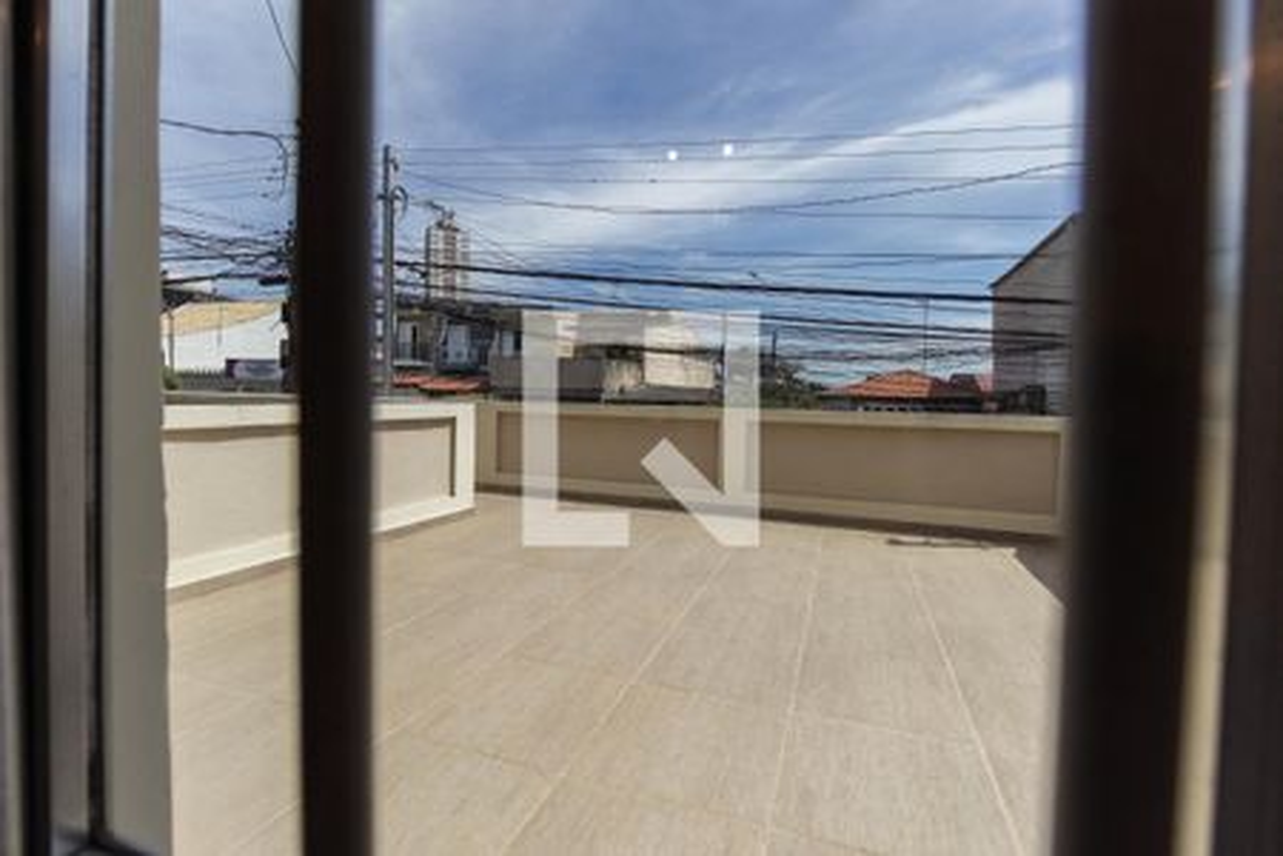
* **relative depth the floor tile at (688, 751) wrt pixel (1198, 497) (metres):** 1.4
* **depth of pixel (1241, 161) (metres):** 1.3
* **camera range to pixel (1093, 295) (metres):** 1.3
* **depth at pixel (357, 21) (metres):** 1.4
